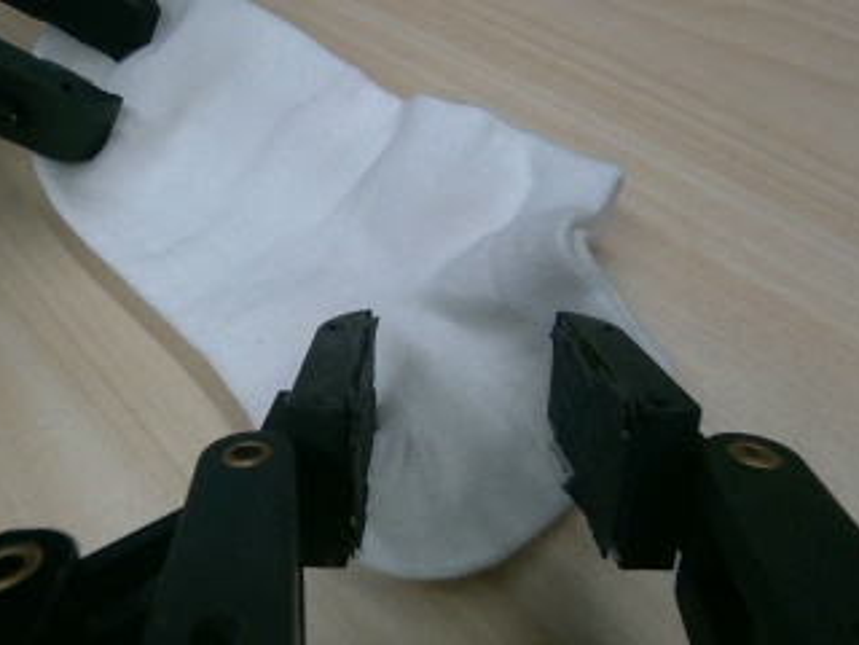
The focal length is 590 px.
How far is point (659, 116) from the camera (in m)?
0.15
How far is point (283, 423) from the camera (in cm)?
7.1
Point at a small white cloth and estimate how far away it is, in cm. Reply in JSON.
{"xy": [293, 197], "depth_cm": 13.8}
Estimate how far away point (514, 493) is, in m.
0.09
